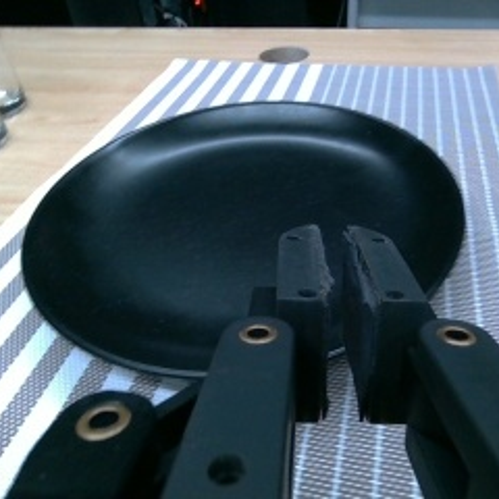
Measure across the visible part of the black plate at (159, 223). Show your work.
Actual size ≈ 20.4 cm
Opposite edges: (34, 300), (435, 156)
Size in pixels = √((435 − 34)² + (300 − 156)²) = 426 px
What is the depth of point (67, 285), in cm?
19.7
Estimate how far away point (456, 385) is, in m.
0.061
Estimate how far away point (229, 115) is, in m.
0.300
